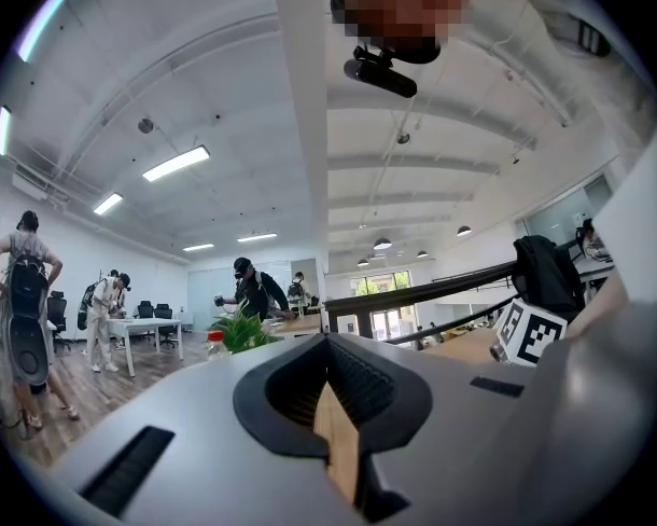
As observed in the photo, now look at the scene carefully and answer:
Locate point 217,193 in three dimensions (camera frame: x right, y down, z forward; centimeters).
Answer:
(-276.8, -170.7, 335.8)

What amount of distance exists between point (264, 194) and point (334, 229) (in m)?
2.696

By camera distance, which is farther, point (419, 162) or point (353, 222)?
point (353, 222)

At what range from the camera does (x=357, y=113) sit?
2041 millimetres

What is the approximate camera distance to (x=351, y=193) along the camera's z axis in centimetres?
433.2

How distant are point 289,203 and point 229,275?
10.942 ft

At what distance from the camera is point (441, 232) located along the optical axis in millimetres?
6095

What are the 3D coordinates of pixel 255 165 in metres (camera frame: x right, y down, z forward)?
(-1.483, -1.984, 2.831)

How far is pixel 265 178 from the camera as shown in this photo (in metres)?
3.244

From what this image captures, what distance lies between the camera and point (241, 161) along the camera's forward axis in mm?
2636

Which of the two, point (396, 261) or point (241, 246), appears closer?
point (241, 246)

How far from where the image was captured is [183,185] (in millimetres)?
2767

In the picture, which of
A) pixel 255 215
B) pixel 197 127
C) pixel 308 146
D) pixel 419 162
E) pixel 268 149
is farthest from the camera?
pixel 255 215

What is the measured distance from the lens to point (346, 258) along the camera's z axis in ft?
22.388

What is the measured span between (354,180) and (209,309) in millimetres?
6332

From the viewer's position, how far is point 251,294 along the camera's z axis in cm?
179.9

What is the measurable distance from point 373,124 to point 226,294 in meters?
6.307

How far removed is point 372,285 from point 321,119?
20.871 feet

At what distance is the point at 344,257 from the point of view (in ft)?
22.391

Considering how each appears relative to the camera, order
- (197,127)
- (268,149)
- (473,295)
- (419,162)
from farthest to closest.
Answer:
1. (473,295)
2. (419,162)
3. (268,149)
4. (197,127)

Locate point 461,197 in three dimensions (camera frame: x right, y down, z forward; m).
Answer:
(4.678, -2.236, 4.532)

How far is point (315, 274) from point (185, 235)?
4.967 meters

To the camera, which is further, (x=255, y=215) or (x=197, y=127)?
(x=255, y=215)
